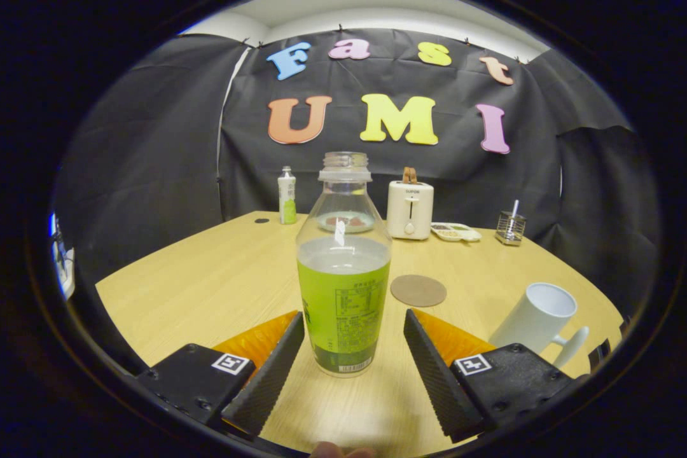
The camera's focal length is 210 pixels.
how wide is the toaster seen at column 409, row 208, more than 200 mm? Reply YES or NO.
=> NO.
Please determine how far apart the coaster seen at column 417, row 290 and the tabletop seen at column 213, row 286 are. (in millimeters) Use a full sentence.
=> Measured point to point, the coaster seen at column 417, row 290 and the tabletop seen at column 213, row 286 are 326 mm apart.
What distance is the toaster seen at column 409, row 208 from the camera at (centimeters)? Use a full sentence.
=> Seen from the camera, the toaster seen at column 409, row 208 lies at a depth of 48.6 cm.
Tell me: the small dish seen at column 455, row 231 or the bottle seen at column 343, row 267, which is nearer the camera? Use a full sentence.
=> Weighing the small dish seen at column 455, row 231 against the bottle seen at column 343, row 267 for camera distance, the nearer is the bottle.
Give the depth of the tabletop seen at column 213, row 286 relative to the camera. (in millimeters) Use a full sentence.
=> The tabletop seen at column 213, row 286 appears at a camera distance of 260 mm.
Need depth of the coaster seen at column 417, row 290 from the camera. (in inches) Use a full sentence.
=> From where the picture was taken, the coaster seen at column 417, row 290 is about 11.4 in away.
